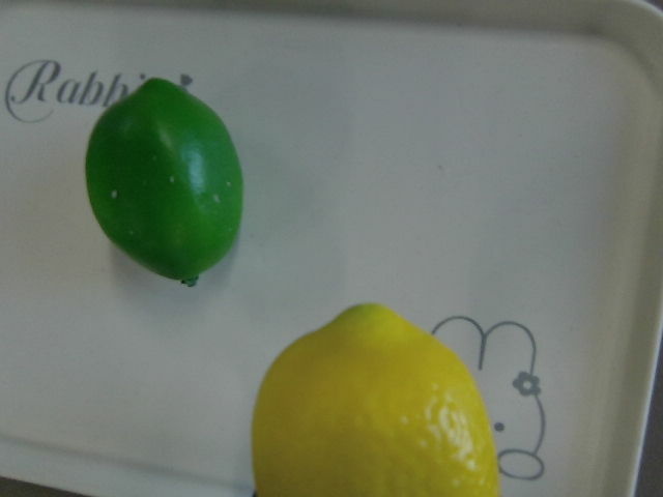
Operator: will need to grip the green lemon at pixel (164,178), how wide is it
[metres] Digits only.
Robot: 0.064
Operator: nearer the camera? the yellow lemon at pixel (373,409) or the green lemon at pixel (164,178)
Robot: yellow lemon
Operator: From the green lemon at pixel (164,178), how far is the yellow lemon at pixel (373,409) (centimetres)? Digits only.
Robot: 9.8
